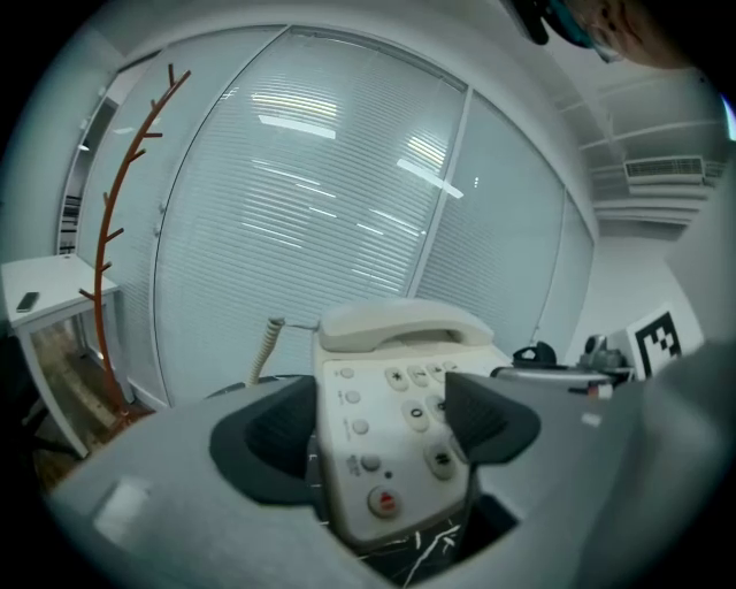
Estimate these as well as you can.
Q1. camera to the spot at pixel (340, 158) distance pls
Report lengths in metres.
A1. 0.573 m

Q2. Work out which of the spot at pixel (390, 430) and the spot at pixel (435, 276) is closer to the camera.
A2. the spot at pixel (390, 430)

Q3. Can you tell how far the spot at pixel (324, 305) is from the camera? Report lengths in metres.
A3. 0.683 m

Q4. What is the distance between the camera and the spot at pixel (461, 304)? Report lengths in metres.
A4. 0.812 m

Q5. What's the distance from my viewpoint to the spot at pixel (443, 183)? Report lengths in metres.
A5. 0.667 m

